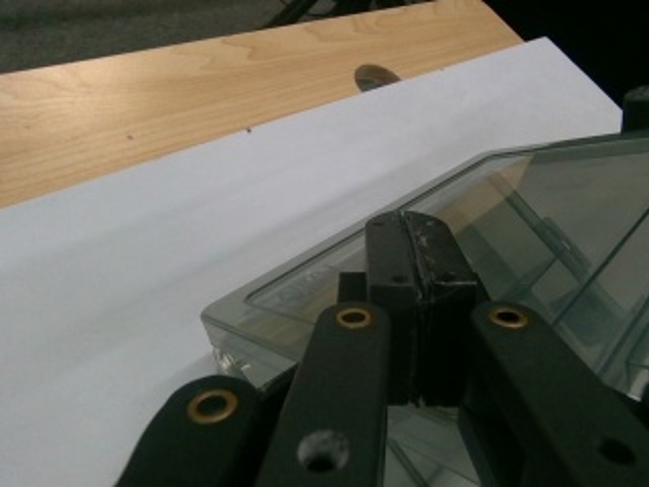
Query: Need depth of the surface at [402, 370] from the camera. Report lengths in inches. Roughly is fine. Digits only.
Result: 3
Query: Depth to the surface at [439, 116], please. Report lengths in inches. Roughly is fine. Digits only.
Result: 14
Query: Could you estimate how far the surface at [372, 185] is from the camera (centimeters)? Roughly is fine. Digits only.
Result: 29
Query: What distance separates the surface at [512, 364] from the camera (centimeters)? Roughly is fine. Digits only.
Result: 6
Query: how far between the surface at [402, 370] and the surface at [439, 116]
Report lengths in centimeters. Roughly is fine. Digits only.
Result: 30
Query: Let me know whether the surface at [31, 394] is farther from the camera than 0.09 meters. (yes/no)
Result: Yes
